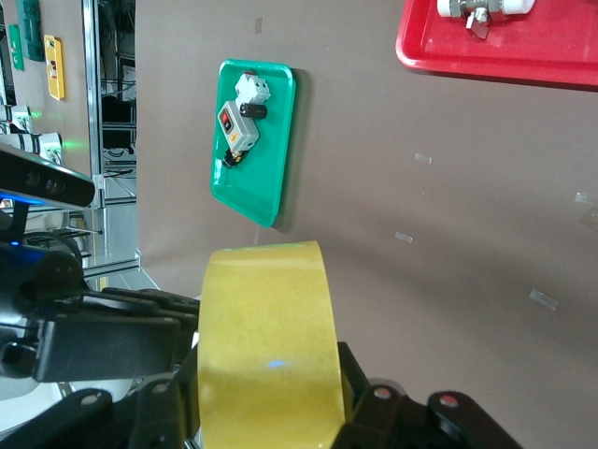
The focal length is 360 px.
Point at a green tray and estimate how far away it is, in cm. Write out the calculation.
Location: (249, 187)
Edge pixels: (240, 213), (260, 61)
Apparent span = sqrt((260 - 240)^2 + (213 - 61)^2) = 153 px
True span ≈ 33.3 cm
Depth = focal length * true span / apparent span = 360 * 33.3 / 153 = 78.4 cm
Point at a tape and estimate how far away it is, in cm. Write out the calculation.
Location: (268, 367)
Edge pixels: (199, 355), (336, 343)
Apparent span = sqrt((336 - 199)^2 + (355 - 343)^2) = 138 px
True span ≈ 4.5 cm
Depth = focal length * true span / apparent span = 360 * 4.5 / 138 = 11.7 cm
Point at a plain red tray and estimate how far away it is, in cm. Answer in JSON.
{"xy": [548, 44], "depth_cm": 40.7}
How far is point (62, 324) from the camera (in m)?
0.174
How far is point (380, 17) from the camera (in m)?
0.557
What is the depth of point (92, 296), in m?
0.208
